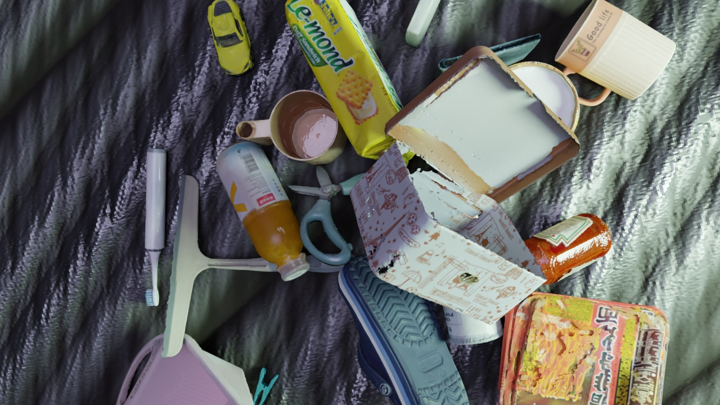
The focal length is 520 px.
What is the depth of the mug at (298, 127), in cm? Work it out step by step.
Edges: (239, 123), (333, 161)
True size ≈ 13.0 cm
Size in the image = sqrt((333 - 239)^2 + (161 - 123)^2) = 101 px
Depth = focal length * true size / size in the image = 520 * 13.0 / 101 = 66.9 cm
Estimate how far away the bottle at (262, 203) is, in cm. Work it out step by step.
Edges: (231, 144), (297, 276)
True size ≈ 19.1 cm
Size in the image = sqrt((297 - 231)^2 + (276 - 144)^2) = 148 px
Depth = focal length * true size / size in the image = 520 * 19.1 / 148 = 67.1 cm
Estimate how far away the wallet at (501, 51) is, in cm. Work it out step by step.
Edges: (436, 73), (536, 45)
True size ≈ 12.7 cm
Size in the image = sqrt((536 - 436)^2 + (73 - 45)^2) = 104 px
Depth = focal length * true size / size in the image = 520 * 12.7 / 104 = 63.5 cm
